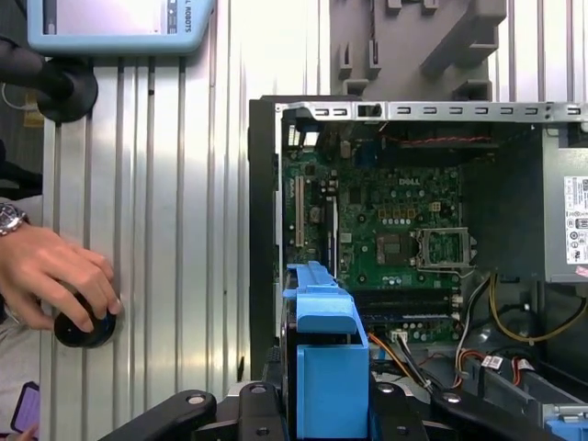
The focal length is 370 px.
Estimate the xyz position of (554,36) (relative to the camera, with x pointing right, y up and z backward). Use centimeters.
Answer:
(35.5, 25.5, -48.8)

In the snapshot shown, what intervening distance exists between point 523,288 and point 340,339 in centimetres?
45.8

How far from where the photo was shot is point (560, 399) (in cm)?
33.6

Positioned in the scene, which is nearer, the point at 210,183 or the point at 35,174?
the point at 210,183

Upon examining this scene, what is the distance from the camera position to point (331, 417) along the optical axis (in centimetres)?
10.6

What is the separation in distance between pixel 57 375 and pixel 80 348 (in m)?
0.05

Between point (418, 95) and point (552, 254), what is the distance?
10.19 inches

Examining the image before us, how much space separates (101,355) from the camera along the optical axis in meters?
0.47

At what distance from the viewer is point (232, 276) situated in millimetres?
469

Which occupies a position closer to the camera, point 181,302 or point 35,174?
point 181,302

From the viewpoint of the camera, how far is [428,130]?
317mm

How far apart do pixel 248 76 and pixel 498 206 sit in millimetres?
341

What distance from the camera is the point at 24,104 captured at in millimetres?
1310

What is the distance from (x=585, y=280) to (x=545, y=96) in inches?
11.41

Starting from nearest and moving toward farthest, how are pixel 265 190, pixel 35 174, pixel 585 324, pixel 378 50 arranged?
pixel 265 190 < pixel 585 324 < pixel 378 50 < pixel 35 174

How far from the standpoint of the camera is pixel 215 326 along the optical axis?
0.47 meters

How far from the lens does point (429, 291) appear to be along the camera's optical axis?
17.75 inches

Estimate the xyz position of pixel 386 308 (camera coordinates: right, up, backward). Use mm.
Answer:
(116, -102, -445)

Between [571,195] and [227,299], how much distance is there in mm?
382

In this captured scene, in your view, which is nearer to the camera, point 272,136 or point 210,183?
point 272,136

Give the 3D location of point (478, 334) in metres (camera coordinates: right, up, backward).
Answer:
(0.237, -0.140, -0.460)

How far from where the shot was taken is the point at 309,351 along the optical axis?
0.11m

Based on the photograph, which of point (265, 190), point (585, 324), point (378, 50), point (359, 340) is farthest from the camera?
point (378, 50)
